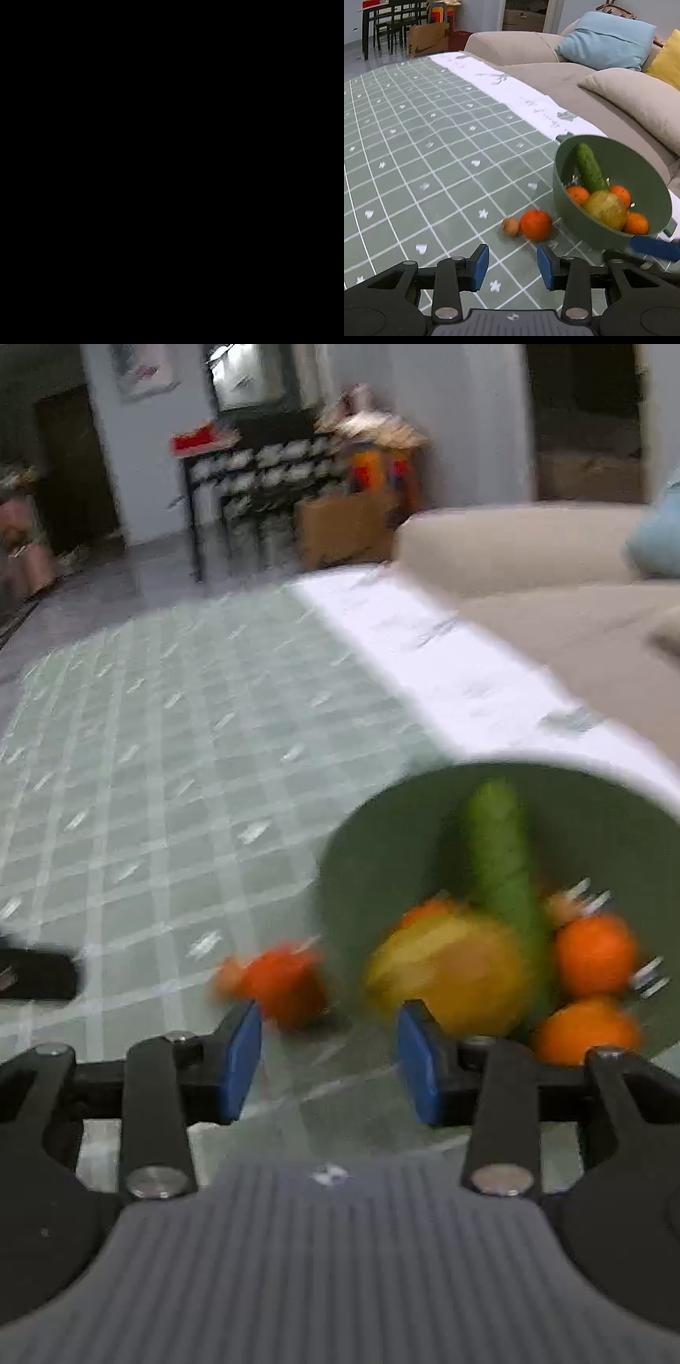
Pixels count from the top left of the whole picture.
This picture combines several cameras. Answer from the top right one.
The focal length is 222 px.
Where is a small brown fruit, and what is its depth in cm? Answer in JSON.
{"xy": [510, 226], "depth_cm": 28.7}
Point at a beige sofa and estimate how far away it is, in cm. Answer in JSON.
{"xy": [570, 75], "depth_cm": 74.0}
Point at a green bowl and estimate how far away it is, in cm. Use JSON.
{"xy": [630, 158], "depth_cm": 34.5}
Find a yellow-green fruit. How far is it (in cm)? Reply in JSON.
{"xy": [606, 210], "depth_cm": 24.6}
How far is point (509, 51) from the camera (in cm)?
80.5
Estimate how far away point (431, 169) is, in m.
0.35
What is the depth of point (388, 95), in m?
0.51
